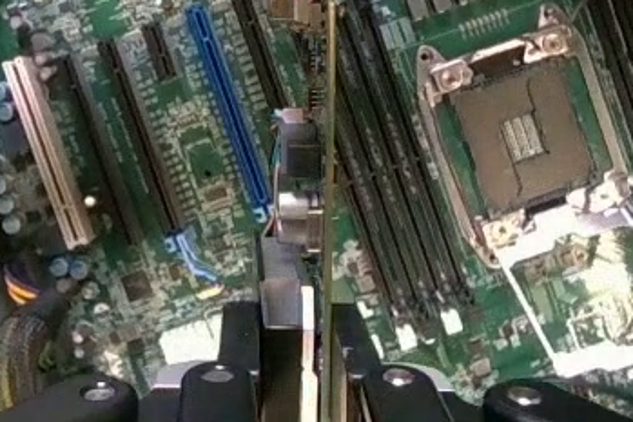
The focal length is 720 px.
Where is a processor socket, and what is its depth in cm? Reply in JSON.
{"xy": [530, 131], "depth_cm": 30.9}
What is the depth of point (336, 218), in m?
0.316
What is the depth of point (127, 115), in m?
0.309
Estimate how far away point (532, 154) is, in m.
0.308
